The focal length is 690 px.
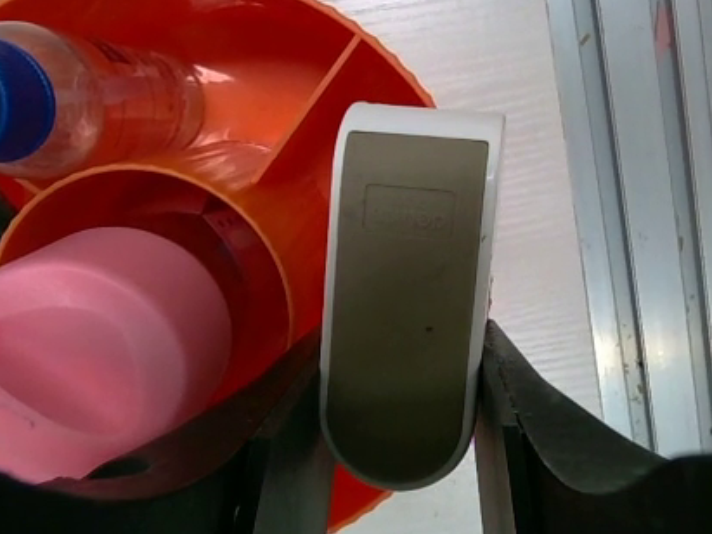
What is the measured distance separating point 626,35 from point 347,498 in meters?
0.200

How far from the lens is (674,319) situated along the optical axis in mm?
279

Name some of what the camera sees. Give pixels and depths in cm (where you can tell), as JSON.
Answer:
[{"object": "metal rail", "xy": [636, 87], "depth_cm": 25.9}, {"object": "orange cup", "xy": [220, 18]}]

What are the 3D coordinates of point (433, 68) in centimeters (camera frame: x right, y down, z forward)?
(2.8, -7.2, 24.5)

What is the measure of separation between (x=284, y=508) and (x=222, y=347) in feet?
0.137

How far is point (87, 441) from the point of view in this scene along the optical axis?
0.106 meters

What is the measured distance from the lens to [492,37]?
0.241m

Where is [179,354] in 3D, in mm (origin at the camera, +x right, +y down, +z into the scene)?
(-28, 14, 115)

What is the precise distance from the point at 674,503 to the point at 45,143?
130 millimetres

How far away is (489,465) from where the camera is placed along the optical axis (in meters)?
0.120

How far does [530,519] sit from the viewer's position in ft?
0.234

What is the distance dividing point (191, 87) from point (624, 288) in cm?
18.6

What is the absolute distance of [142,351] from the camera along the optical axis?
0.111 meters

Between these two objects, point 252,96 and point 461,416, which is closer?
point 461,416

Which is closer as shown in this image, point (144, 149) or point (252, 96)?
point (144, 149)

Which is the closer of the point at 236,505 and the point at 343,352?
the point at 236,505

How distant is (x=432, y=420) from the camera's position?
0.121m

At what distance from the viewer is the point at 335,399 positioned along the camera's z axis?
0.122 meters
